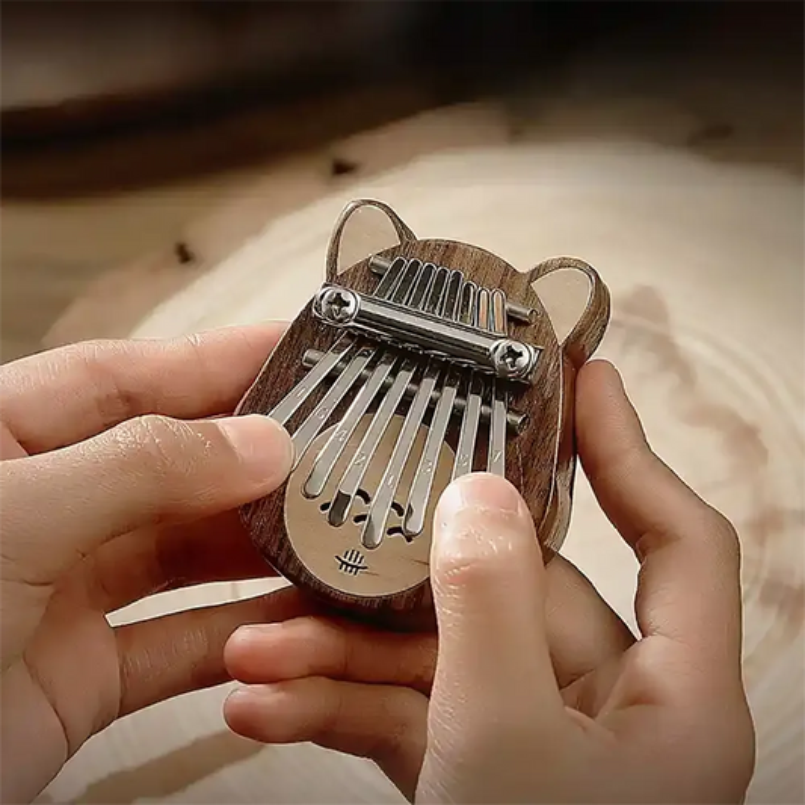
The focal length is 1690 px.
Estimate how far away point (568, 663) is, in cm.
34.5
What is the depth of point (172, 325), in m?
0.455
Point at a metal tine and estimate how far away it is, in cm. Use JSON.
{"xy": [410, 425], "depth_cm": 33.5}
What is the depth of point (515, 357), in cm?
33.6
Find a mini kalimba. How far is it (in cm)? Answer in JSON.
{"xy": [413, 413], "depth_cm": 33.5}
